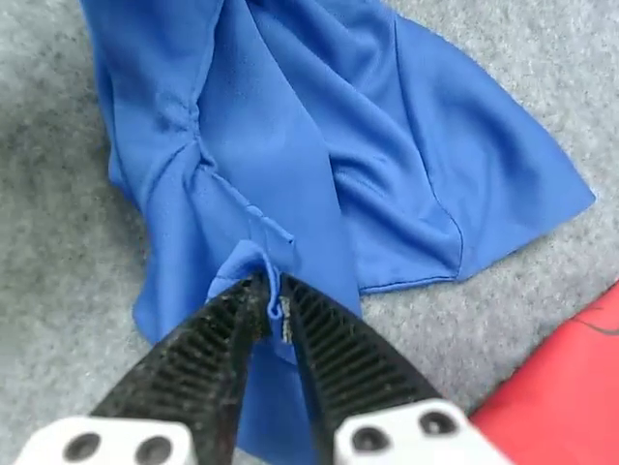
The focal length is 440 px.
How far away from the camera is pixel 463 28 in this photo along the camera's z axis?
224 millimetres

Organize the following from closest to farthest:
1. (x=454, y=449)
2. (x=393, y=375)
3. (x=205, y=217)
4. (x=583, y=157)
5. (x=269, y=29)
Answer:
1. (x=454, y=449)
2. (x=393, y=375)
3. (x=205, y=217)
4. (x=269, y=29)
5. (x=583, y=157)

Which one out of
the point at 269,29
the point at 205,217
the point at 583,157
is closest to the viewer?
the point at 205,217

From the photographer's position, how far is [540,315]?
0.22 meters

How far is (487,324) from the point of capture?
0.679ft

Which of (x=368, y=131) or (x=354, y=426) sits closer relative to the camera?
(x=354, y=426)

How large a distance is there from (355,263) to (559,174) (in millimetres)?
98

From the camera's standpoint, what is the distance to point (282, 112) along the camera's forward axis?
157 mm

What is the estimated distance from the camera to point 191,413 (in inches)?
3.26

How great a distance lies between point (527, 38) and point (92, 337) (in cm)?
25.3

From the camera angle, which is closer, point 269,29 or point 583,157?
point 269,29

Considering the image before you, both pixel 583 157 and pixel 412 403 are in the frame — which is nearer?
pixel 412 403

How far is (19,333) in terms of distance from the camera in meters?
0.15

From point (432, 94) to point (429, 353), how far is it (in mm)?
116

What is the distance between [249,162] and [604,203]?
0.20 metres

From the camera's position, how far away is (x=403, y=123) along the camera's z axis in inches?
7.89

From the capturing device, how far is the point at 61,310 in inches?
6.24

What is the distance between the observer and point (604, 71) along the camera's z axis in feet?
0.82

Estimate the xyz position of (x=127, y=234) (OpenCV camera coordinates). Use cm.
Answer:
(-6.7, 0.3, 16.7)

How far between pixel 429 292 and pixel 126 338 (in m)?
0.13

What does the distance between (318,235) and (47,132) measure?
0.353 feet

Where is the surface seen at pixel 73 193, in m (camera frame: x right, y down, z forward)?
(-0.086, -0.012, 0.164)

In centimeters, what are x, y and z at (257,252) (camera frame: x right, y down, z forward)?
(-1.5, 0.8, 14.0)
